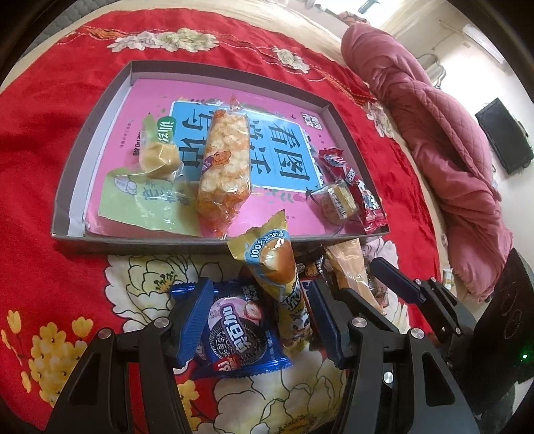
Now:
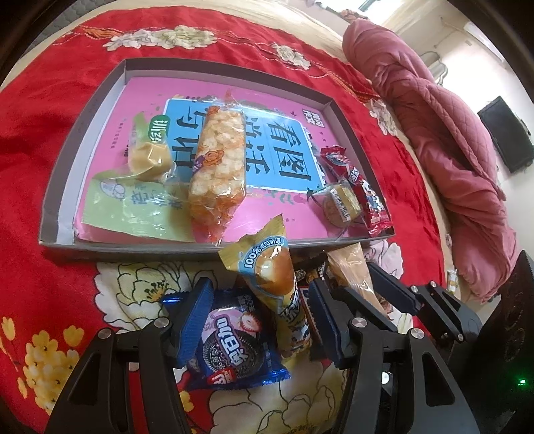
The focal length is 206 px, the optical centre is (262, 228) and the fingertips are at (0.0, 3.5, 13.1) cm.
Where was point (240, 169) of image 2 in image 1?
[245, 168]
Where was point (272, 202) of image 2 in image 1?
[273, 201]
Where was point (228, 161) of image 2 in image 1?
[234, 161]
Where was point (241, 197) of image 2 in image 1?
[247, 194]
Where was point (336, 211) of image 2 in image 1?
[333, 210]
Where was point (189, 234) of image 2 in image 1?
[196, 228]
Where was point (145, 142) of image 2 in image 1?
[155, 142]
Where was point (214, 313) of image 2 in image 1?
[220, 302]
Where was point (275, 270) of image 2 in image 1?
[278, 259]
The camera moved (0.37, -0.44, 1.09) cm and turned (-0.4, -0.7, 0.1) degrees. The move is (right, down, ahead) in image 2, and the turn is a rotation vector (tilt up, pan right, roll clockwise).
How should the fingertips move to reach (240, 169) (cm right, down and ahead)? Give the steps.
Match in image 1: (245, 168)
Lens distortion: small
Without the rotation = (245, 168) rotated by (0.4, 0.7, -0.1) degrees = (247, 167)
Disparity in x = 247 - 240 = 7 px, too small to triangulate
Depth by eye ≈ 11.6 cm
Right of the camera ≈ -1.3 cm
Down from the camera ≈ -3.5 cm
From the fingertips = (right, down, depth) - fingertips = (-1.3, -3.5, 11.6) - (0.0, 3.5, 13.1) = (-1.3, -7.0, -1.5) cm
Between the fingers? no
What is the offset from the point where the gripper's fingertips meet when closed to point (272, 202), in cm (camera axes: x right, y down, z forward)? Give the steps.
Match in image 1: (273, 201)
Lens distortion: small
Without the rotation = (273, 201) rotated by (0.4, 0.7, -0.1) degrees = (275, 199)
Disparity in x = 275 - 272 = 3 px, too small to triangulate
Depth by eye ≈ 17.5 cm
Right of the camera = (x - centre x) × depth / focal length = (272 - 262) × 17.5 / 206 = 0.8 cm
Down from the camera = (y - centre y) × depth / focal length = (202 - 228) × 17.5 / 206 = -2.2 cm
From the fingertips = (right, down, depth) - fingertips = (0.8, -2.2, 17.5) - (0.0, 3.5, 13.1) = (0.8, -5.7, 4.4) cm
Between the fingers? no
